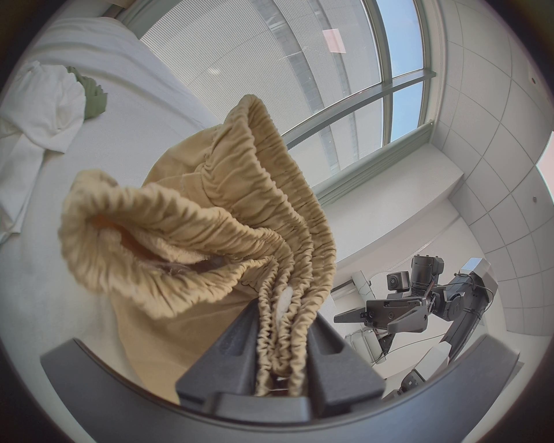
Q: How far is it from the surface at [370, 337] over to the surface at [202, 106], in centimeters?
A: About 281 centimeters.
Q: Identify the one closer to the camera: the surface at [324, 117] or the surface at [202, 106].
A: The surface at [202, 106].
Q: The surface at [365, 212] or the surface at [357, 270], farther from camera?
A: The surface at [357, 270] is further away.
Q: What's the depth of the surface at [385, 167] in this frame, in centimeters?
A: Estimated at 178 centimeters.
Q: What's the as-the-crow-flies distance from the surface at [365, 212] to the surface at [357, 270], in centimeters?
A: Estimated: 95 centimeters.
